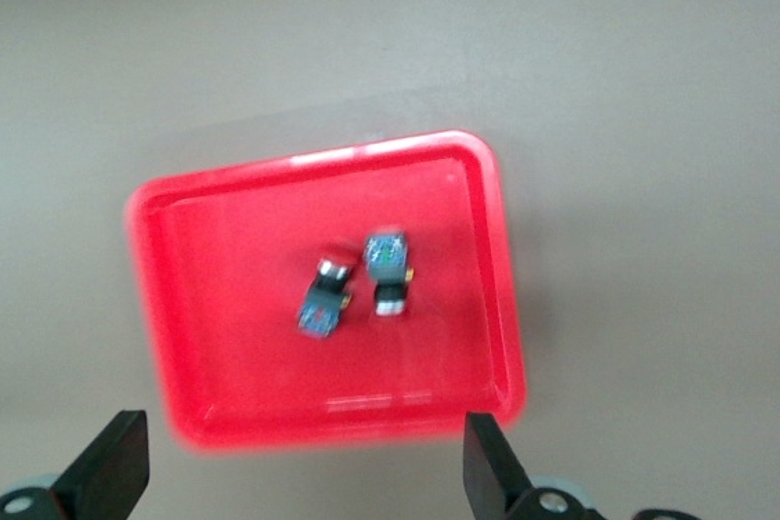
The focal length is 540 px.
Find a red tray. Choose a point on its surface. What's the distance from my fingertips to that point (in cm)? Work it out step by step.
Where the fingertips would meet: pixel (308, 424), depth ≈ 16.4 cm
Red tray: pixel (215, 300), depth ≈ 51.5 cm
Forward = object depth - fingertip depth = 51.5 - 16.4 = 35.1 cm
Right of the fingertips ≈ -11.1 cm
Down from the fingertips ≈ 1.4 cm
Straight-line distance = sqrt(forward^2 + right^2 + down^2) = sqrt(35.1^2 + (-11.1)^2 + 1.4^2) = 36.8 cm
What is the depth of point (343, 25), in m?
0.466
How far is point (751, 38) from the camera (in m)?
0.421
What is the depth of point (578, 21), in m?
0.438
